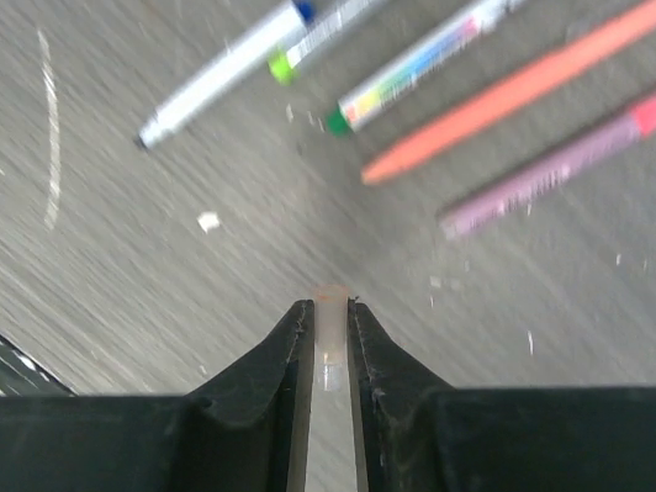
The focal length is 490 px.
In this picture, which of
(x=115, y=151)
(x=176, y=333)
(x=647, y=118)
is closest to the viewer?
(x=647, y=118)

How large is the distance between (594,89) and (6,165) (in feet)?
0.789

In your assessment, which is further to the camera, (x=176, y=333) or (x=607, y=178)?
(x=176, y=333)

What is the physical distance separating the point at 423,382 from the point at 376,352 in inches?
0.69

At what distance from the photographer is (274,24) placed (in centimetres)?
17.6

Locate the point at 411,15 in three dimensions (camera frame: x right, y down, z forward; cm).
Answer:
(3.1, -8.5, 17.8)

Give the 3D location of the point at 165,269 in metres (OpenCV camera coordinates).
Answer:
(-0.072, 0.010, 0.215)

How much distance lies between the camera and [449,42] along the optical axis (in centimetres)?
17.2

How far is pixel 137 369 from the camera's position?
0.759 feet

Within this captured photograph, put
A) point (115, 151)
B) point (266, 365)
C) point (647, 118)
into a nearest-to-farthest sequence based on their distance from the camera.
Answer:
point (266, 365) → point (647, 118) → point (115, 151)

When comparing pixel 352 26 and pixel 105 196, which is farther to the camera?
pixel 105 196

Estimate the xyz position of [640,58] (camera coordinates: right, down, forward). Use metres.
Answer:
(0.116, -0.070, 0.177)

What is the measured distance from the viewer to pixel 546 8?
0.174 m

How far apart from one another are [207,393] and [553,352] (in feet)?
0.599

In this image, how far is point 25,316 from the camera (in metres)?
0.227

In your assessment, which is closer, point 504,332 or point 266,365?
point 266,365

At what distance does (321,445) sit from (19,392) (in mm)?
152

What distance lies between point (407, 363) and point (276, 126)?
12.8cm

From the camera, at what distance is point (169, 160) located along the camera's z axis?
0.658ft

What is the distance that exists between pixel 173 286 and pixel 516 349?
0.512 feet

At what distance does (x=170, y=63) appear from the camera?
189 millimetres

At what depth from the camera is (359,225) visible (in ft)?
0.665

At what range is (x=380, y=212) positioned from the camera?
0.201m
